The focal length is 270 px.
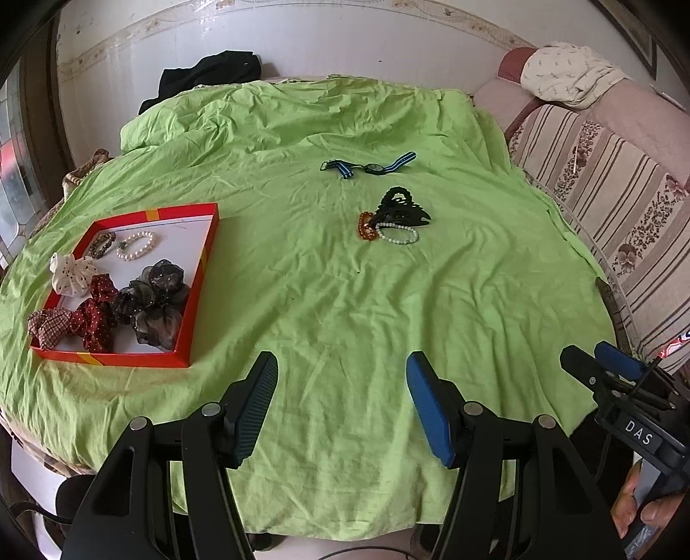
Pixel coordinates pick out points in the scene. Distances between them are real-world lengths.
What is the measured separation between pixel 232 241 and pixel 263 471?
0.966 feet

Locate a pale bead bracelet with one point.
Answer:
(398,235)

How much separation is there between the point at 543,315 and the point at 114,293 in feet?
1.794

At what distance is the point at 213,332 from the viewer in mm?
250

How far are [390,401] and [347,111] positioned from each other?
0.631 meters

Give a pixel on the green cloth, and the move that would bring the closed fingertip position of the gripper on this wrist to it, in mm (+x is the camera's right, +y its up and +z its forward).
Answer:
(345, 302), offset (3, 19, 164)

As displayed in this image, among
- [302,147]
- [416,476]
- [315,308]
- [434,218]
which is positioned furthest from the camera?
[302,147]

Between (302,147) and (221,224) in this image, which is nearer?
(221,224)

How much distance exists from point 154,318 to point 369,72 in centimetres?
96.7

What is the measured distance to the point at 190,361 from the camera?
224 millimetres

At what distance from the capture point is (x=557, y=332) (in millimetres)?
275

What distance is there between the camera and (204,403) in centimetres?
19.2

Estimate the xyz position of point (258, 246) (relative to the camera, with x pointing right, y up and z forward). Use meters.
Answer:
(-0.114, 0.057, 0.344)

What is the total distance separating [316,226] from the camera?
1.253 feet

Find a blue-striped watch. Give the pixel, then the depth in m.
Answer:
(371, 166), 0.547 m

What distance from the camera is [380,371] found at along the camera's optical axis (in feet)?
0.783

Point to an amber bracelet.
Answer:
(365, 226)

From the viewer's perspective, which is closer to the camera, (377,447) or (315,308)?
(377,447)

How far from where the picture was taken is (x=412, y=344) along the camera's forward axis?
0.260m

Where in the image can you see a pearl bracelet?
(137,244)

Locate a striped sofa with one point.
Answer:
(603, 180)

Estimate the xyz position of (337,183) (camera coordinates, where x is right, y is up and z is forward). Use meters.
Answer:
(-0.010, 0.201, 0.478)

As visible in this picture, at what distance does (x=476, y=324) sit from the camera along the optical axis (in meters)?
0.284
